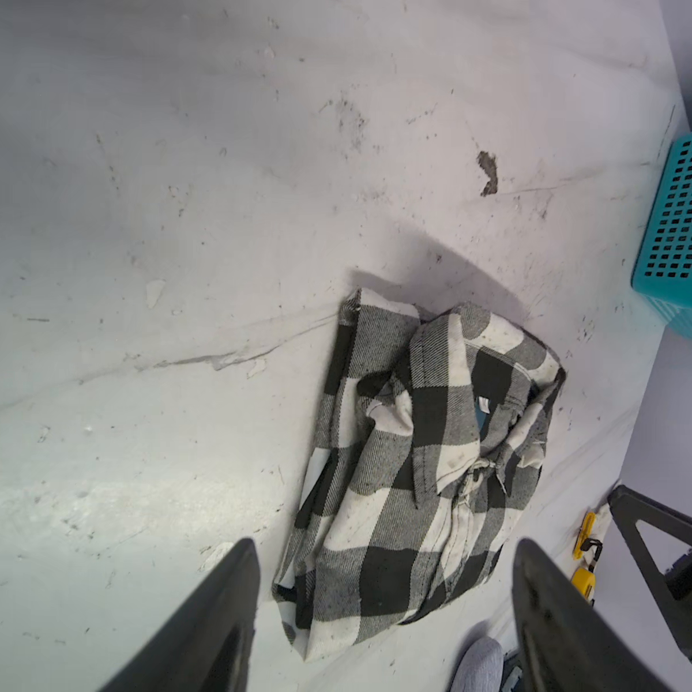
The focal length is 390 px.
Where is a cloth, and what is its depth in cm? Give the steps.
Location: (440, 390)
Edge pixels: (382, 631), (462, 304)
Apparent size = sqrt((462 - 382)**2 + (631 - 304)**2) = 337 px
Physical size ~ 18.8 cm
Depth = focal length * physical size / apparent size = 390 * 18.8 / 337 = 21.8 cm
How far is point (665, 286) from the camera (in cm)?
47.8
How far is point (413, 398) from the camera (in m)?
0.22
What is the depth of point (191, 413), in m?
0.18
